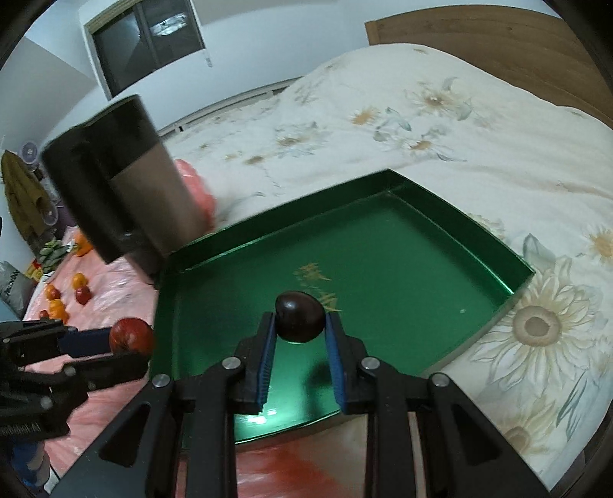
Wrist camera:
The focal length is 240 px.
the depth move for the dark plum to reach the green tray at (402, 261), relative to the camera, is farther
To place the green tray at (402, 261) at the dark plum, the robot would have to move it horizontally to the left in the image.
